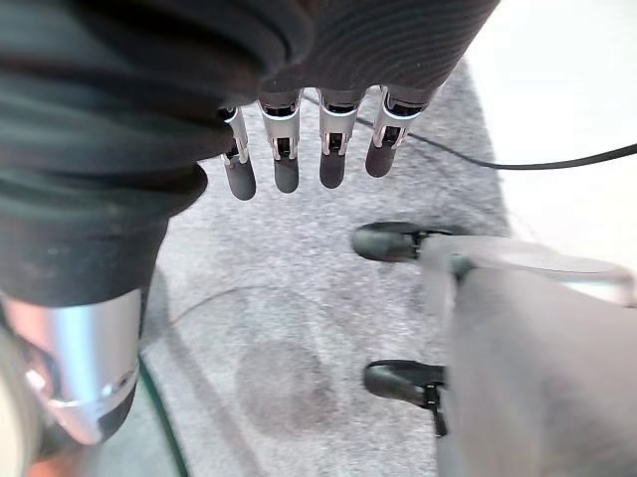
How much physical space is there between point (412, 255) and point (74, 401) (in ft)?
1.779

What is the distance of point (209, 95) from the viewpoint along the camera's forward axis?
5.3 centimetres

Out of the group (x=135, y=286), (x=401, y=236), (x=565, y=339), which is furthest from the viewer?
(x=401, y=236)

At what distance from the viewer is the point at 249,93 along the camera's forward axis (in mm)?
63

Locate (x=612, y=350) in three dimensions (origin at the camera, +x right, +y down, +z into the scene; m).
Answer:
(0.149, 0.046, 0.149)

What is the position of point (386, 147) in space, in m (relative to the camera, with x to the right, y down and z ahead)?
(0.040, -0.051, 0.149)

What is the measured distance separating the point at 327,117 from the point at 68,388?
12.1cm

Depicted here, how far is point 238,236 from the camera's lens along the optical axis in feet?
2.145

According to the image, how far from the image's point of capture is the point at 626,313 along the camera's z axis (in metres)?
0.176

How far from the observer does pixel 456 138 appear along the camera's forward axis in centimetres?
55.6

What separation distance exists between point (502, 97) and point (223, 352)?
2.404ft

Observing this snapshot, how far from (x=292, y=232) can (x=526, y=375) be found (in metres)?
0.500

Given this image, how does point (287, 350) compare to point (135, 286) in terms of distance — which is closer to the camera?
point (135, 286)

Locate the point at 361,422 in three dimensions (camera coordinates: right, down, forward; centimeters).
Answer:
(12.2, 35.1, 65.6)

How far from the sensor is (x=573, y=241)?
54.1cm

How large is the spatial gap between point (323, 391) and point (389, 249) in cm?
33.3

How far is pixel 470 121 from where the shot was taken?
550 millimetres

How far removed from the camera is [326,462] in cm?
68.3

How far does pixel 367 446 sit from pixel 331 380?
16.1 centimetres

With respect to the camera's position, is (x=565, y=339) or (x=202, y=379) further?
(x=202, y=379)

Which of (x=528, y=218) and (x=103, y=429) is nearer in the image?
(x=103, y=429)

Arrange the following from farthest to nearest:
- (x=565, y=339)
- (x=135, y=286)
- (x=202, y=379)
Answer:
(x=202, y=379)
(x=565, y=339)
(x=135, y=286)

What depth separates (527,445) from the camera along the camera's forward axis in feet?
0.474
